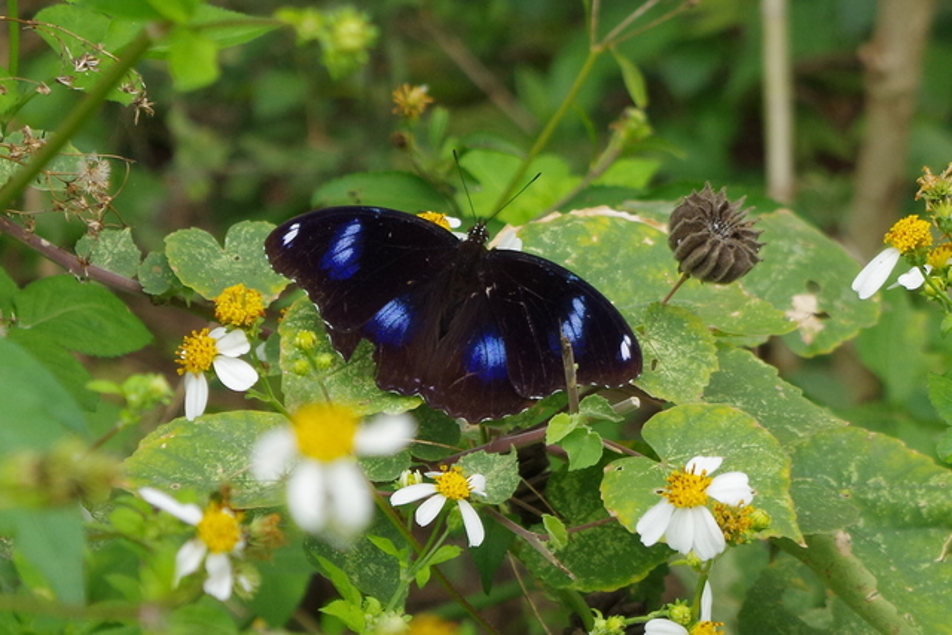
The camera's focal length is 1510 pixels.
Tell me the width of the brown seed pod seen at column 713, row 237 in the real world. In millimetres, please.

18 mm

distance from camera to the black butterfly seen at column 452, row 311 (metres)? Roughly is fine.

0.30 m

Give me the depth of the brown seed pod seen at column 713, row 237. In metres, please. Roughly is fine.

0.29 m

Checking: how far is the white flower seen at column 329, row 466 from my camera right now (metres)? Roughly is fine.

0.22 m

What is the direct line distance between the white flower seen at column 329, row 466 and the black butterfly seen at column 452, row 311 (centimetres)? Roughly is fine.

8 cm

